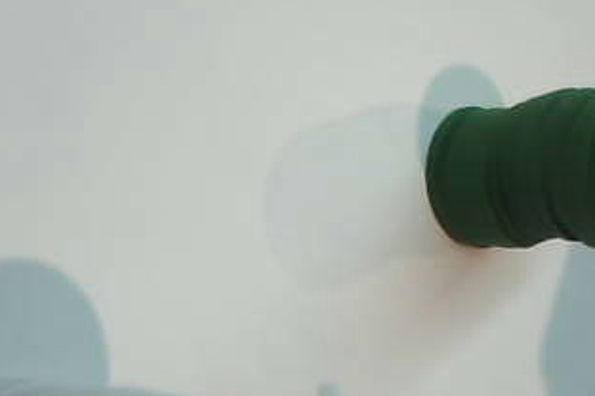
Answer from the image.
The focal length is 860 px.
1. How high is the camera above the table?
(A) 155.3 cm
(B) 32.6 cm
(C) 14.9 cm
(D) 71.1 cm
C
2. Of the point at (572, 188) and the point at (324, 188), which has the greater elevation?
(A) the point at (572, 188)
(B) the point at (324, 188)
A
